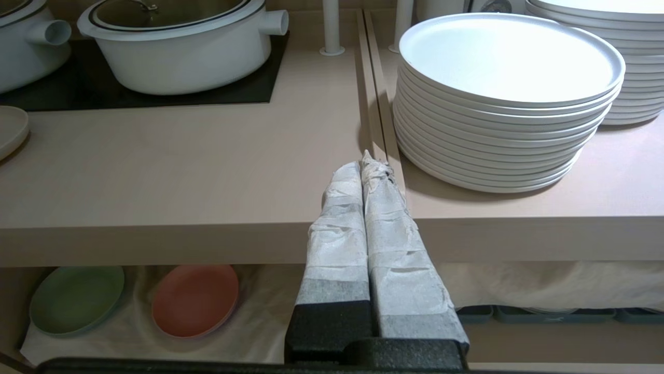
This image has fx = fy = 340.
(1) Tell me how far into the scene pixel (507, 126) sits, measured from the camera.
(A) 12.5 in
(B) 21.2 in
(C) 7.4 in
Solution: (A) 12.5 in
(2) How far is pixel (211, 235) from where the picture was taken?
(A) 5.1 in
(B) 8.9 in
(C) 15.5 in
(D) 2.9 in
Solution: (C) 15.5 in
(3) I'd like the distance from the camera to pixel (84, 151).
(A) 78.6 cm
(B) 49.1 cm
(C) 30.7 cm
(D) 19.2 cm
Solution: (B) 49.1 cm
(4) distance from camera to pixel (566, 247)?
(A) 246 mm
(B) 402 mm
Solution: (B) 402 mm
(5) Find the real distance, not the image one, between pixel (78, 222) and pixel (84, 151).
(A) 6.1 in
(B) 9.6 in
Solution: (A) 6.1 in
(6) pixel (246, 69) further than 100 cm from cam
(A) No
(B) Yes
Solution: (A) No
